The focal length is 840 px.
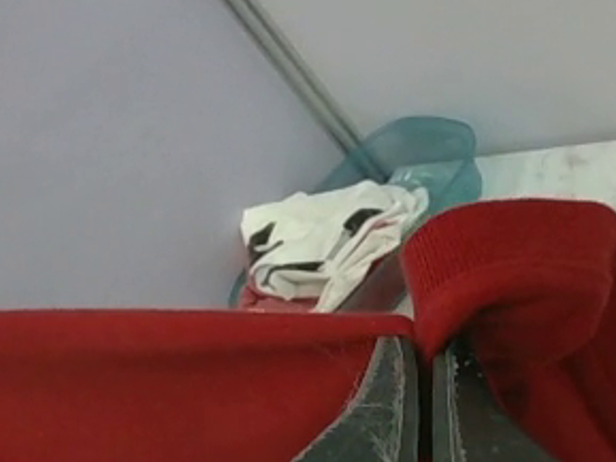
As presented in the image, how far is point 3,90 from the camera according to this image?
0.938 m

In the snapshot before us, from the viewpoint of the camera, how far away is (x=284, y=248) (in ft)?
3.495

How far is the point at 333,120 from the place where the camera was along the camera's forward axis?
3.967 ft

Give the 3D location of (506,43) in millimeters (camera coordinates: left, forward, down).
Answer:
(-229, 939, -216)

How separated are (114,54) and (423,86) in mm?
377

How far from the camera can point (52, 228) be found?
0.969 metres

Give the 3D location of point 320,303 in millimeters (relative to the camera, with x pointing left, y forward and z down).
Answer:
(-17, 928, 80)

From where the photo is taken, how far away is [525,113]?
3.309 ft

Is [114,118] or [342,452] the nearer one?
[342,452]

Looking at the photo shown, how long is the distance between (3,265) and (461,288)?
86.7 cm

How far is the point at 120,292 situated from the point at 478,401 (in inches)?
37.15

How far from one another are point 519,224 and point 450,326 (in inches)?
0.94

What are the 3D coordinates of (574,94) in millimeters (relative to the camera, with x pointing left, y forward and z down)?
(-310, 938, -160)

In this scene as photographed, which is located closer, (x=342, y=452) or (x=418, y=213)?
(x=342, y=452)

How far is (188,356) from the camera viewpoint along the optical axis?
0.274 m

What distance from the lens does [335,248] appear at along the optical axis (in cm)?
100.9

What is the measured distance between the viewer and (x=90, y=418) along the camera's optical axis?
0.302 metres

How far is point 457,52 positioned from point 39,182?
1.627 ft

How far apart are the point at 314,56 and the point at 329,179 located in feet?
0.596

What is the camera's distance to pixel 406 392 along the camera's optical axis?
4.38 inches
